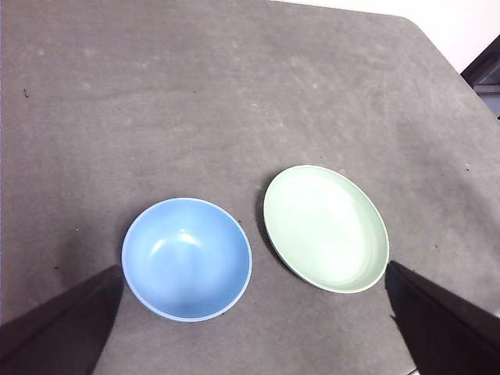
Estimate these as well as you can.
is the green plate over 3 inches wide
Reply YES or NO. Answer: YES
Which of the blue bowl and the green plate is the camera farther from? Answer: The green plate
